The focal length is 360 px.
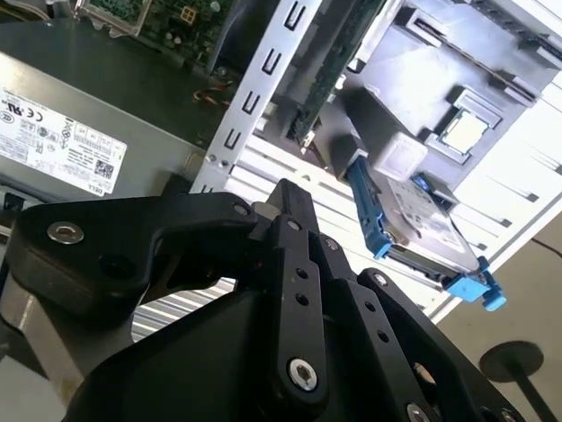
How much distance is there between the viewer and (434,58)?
12.57 inches

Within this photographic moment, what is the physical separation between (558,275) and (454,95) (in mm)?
1635

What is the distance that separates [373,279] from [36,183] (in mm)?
215

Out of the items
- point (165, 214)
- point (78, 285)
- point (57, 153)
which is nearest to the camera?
point (78, 285)

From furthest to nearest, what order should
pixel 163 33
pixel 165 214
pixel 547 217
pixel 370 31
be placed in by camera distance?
1. pixel 547 217
2. pixel 163 33
3. pixel 370 31
4. pixel 165 214

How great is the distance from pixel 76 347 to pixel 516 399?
2.654m

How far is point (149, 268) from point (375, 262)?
1.353 feet

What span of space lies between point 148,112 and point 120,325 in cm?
16.8

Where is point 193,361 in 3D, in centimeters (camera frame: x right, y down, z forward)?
(-1.5, 2.7, 6.3)

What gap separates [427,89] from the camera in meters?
0.334

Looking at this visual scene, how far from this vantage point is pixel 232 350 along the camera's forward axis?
6.9 centimetres

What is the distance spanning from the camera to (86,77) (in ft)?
0.675

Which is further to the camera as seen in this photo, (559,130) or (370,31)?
(559,130)

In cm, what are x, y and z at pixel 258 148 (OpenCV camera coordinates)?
(-2.4, -6.5, 37.3)

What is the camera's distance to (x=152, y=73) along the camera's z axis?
26.8 cm

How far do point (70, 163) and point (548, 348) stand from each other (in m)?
2.301

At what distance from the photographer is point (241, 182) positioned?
1.292ft

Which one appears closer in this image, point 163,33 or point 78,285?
point 78,285

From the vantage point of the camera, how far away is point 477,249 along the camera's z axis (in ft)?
1.467

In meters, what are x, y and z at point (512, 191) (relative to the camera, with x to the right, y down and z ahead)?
(0.263, -0.022, 0.402)

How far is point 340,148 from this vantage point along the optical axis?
14.16 inches

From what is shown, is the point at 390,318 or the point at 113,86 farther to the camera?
the point at 113,86

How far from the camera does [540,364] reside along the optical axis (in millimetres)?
1875
